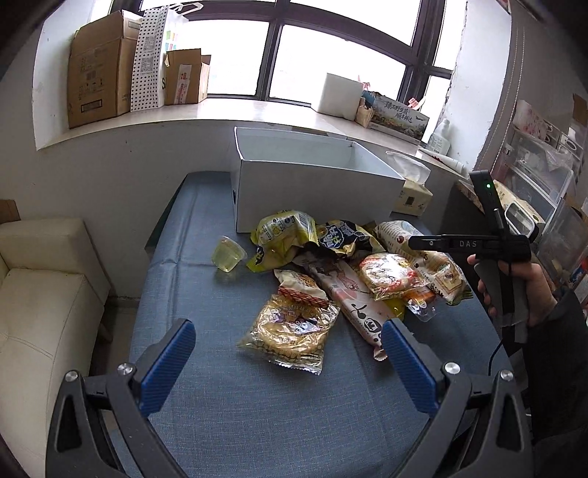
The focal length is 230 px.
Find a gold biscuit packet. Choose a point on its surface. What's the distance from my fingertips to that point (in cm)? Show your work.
Where the fingertips would meet: at (289, 313), depth ≈ 13.1 cm
Gold biscuit packet: at (289, 332), depth ≈ 21.9 cm
Ahead = object depth - fingertip depth = 21.9 - 13.1 = 8.8 cm
Right of the fingertips ≈ -0.1 cm
Down from the fingertips ≈ 4.4 cm
Distance = sqrt(ahead^2 + right^2 + down^2) = sqrt(8.8^2 + (-0.1)^2 + 4.4^2) = 9.8 cm
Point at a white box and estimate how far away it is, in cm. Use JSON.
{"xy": [327, 178], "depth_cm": 31.7}
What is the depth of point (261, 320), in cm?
22.8
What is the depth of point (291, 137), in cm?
45.1
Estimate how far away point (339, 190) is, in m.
0.338
